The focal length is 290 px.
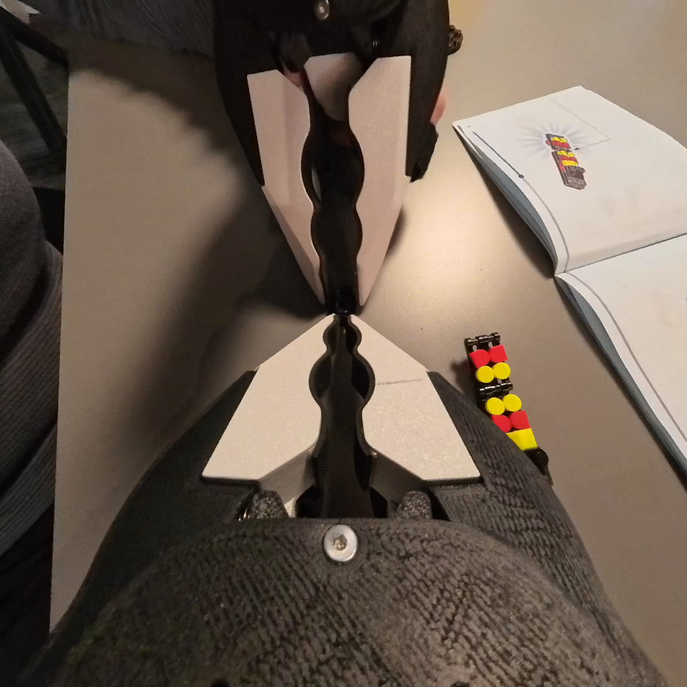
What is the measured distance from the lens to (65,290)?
0.577ft

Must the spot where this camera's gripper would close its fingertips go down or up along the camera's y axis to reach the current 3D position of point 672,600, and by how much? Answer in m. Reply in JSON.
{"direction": "down", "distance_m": 0.116}

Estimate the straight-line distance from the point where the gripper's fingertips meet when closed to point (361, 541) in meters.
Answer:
0.114

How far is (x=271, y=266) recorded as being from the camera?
0.573ft

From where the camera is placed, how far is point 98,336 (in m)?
0.165

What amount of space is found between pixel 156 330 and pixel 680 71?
405 millimetres

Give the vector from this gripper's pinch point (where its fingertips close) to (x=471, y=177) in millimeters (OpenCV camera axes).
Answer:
(84, -96, 36)

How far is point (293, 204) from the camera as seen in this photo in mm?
135

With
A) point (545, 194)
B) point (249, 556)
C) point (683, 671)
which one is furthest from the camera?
point (545, 194)

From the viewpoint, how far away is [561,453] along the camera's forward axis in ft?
0.441

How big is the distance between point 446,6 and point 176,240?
0.571ft

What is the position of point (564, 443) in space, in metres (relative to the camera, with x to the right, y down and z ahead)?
(0.104, 0.047, 0.136)

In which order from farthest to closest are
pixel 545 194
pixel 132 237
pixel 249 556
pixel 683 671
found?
pixel 132 237 → pixel 545 194 → pixel 683 671 → pixel 249 556

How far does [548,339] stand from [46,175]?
5.404 feet

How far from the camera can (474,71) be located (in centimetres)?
22.2

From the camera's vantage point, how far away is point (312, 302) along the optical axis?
0.166 meters

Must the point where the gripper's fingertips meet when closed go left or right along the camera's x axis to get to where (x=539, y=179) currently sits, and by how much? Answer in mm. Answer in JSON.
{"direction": "right", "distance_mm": 116}

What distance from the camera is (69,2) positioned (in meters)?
0.228

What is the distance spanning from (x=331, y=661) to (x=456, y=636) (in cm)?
1.8

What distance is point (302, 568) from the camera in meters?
0.047

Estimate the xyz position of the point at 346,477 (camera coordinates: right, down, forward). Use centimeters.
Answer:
(0.1, 6.3, 13.5)

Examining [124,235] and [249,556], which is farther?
[124,235]

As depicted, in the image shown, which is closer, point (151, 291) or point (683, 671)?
point (683, 671)

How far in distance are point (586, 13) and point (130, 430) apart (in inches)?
17.83

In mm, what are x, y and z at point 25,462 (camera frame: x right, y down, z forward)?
(-237, 89, 215)

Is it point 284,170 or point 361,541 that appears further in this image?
point 284,170

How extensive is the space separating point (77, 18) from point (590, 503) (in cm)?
48.9
